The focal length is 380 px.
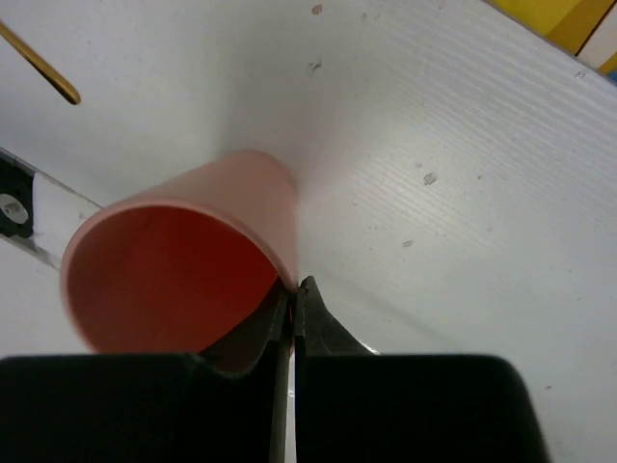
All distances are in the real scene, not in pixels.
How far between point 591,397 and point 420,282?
0.146 metres

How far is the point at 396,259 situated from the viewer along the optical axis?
0.830 ft

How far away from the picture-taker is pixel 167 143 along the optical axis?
0.261m

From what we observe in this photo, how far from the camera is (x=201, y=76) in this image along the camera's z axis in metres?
0.229

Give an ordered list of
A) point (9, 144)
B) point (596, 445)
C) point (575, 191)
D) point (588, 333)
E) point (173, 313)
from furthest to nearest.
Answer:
1. point (9, 144)
2. point (596, 445)
3. point (588, 333)
4. point (575, 191)
5. point (173, 313)

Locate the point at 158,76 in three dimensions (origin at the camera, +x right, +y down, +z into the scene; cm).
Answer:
(-9.5, -9.9, 23.7)

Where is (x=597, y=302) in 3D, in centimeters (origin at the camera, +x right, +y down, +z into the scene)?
(17.2, 4.1, 22.5)

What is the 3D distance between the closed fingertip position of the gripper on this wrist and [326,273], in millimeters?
129

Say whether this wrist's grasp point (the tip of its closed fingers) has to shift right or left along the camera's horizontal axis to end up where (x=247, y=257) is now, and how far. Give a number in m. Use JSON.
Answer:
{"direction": "left", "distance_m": 0.030}

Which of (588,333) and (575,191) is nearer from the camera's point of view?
(575,191)

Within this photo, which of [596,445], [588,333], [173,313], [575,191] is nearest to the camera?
[173,313]

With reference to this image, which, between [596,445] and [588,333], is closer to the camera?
[588,333]

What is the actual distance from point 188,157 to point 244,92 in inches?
2.59

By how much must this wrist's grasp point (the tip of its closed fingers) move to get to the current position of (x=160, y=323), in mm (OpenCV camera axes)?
(-61, 20, 20)

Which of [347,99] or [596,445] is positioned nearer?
[347,99]

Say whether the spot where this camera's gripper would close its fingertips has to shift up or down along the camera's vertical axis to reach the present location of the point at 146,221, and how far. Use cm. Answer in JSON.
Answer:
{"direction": "up", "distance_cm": 2.5}

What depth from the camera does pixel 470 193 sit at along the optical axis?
0.215 metres

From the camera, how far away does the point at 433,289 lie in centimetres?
25.6

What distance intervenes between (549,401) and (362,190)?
21.0 centimetres

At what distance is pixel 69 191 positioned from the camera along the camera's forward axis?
31.4 centimetres

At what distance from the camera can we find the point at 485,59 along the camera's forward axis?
7.09 inches

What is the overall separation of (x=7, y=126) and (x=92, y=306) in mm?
247

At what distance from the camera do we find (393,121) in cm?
20.8

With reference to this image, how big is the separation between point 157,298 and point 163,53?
5.91 inches

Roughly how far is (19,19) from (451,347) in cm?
36.9

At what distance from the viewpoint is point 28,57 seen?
10.23 inches

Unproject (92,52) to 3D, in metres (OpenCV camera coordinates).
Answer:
(-0.141, -0.117, 0.243)
